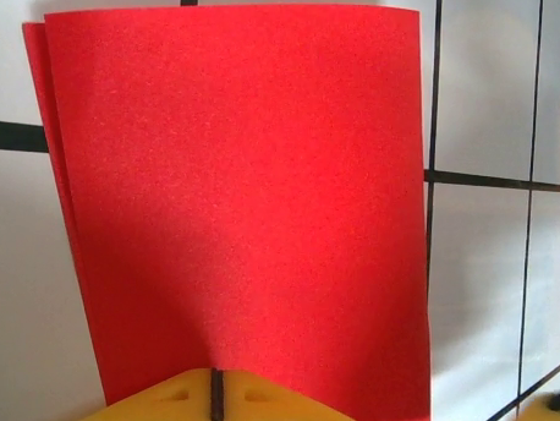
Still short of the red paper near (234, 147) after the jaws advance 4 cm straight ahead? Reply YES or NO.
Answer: NO
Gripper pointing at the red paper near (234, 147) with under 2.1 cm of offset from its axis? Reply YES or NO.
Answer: NO
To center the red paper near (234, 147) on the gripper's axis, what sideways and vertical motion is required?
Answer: 0.3 cm right and 4.4 cm up
